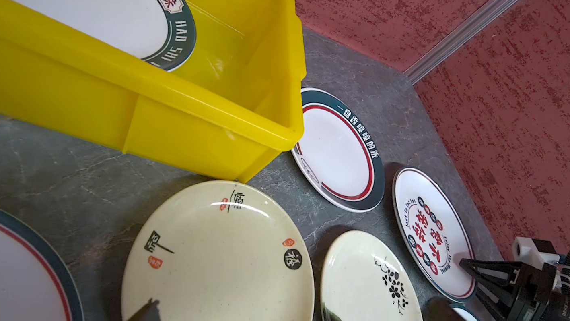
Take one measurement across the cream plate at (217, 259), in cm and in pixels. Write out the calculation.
Real size ≈ 14.9 cm
Edges: (122, 292), (313, 292)
Size in pixels = 313 - 122 = 191 px
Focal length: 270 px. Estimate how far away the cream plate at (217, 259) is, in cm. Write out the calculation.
Depth = focal length · real size / size in pixels = 270 · 14.9 / 191 = 21.1 cm
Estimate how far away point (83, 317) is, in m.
0.148
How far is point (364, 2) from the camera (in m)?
0.552
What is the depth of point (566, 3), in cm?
58.0
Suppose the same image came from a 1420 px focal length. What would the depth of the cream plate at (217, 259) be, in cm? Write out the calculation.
Depth = focal length · real size / size in pixels = 1420 · 14.9 / 191 = 110.8 cm
